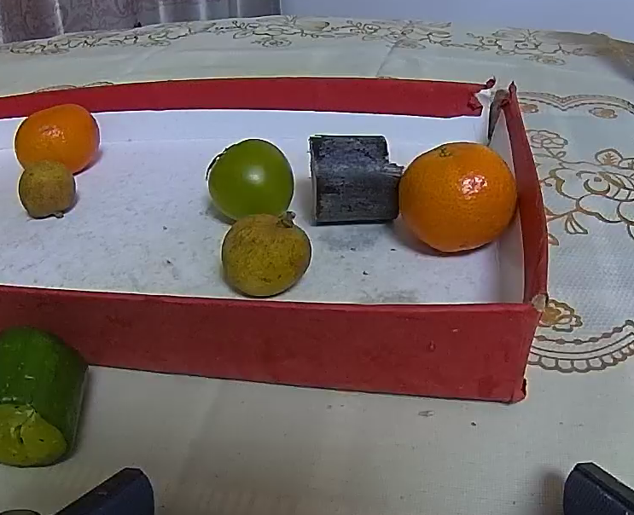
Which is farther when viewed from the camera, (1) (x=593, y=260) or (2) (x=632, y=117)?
(2) (x=632, y=117)

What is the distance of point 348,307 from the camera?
16.4cm

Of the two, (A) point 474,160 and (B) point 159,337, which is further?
(A) point 474,160

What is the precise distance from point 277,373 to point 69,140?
0.641 feet

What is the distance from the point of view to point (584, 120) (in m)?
0.376

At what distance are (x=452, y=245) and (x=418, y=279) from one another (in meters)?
0.018

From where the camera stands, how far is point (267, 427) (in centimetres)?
17.5

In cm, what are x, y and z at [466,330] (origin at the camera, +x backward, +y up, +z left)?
(-16.2, -1.9, -3.9)

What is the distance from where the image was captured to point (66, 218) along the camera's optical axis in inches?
11.16

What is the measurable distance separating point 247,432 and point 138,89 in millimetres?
241

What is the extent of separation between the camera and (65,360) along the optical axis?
171 millimetres

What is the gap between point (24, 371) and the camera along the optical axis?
16.0cm

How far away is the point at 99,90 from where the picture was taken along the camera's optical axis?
0.352m

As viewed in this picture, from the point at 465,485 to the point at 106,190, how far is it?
22.8 cm

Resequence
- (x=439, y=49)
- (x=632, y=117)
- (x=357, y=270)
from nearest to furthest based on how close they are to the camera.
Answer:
1. (x=357, y=270)
2. (x=632, y=117)
3. (x=439, y=49)

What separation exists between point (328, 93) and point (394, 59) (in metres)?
0.189

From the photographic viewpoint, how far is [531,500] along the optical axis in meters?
0.148

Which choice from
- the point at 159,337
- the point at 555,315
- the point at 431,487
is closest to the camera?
the point at 431,487

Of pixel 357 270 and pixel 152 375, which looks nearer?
pixel 152 375

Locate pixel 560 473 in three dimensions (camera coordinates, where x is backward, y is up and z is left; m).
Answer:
(-0.154, -0.057, -0.064)

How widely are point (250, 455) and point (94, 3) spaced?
1.079m

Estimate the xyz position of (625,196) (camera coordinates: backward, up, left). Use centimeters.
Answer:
(-28.6, 3.3, -14.9)

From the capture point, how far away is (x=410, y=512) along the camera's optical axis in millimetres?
148
